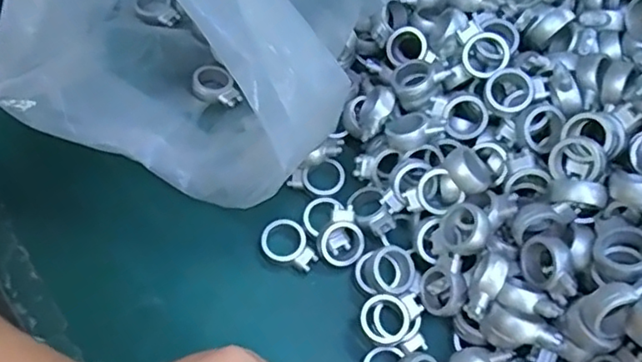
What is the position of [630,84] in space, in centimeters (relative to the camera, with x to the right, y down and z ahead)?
(15.8, -4.9, 30.2)

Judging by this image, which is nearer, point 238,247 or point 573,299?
point 573,299

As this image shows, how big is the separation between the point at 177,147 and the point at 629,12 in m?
0.265

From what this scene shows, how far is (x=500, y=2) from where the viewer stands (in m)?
0.346

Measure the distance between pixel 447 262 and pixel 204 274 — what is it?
13.5cm

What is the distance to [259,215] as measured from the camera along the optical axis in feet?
1.127

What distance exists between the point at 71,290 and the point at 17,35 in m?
0.142

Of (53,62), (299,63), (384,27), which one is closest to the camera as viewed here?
(299,63)

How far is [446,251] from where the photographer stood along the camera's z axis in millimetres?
313

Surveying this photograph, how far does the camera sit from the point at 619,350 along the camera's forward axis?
273mm

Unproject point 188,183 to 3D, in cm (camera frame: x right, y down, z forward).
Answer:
(-7.6, 0.1, 34.0)

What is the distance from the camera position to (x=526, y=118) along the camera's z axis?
31.2 centimetres

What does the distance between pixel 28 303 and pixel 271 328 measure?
5.36 inches

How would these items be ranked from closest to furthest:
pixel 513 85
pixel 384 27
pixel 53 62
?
pixel 53 62 → pixel 513 85 → pixel 384 27

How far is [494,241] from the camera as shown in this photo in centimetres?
31.2

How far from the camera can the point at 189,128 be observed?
352mm

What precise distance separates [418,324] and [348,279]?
0.046 m

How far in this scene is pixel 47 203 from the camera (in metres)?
0.354

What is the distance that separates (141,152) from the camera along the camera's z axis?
1.114 ft

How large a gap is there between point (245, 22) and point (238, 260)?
0.146 metres

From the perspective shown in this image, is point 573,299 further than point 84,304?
No

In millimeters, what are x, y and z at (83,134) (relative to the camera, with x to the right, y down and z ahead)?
(-130, -25, 324)

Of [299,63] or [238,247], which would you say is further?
[238,247]
